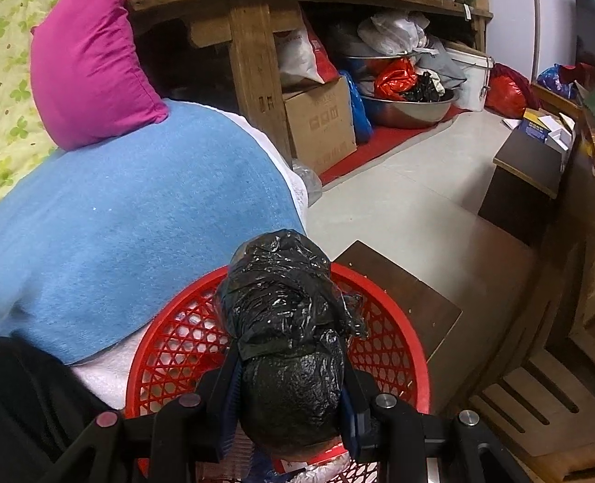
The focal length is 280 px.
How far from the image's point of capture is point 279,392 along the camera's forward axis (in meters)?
0.084

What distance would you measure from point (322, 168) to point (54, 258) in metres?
0.835

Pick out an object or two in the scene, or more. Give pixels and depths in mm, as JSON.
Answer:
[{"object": "red basket", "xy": [395, 316], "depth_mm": 200}, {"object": "knotted black plastic bag", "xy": [286, 343], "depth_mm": 93}]

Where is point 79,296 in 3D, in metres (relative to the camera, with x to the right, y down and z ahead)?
(-0.197, 0.044, 0.198)

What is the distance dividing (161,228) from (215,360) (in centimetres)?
14.6

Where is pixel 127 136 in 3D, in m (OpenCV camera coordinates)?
(-0.278, -0.184, 0.388)

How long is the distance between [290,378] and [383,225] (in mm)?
720

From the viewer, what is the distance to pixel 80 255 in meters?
0.218

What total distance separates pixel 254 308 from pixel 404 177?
91.5 cm

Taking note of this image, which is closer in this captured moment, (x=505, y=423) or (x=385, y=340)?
(x=385, y=340)

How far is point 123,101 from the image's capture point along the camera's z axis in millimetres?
350

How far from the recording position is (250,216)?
0.288 meters

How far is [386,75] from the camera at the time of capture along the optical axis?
945mm

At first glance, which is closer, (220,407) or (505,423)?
(220,407)

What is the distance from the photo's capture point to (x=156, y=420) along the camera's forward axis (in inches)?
2.29

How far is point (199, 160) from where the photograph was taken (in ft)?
0.992

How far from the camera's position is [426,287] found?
1.178ft

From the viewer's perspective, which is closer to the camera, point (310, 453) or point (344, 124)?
point (310, 453)
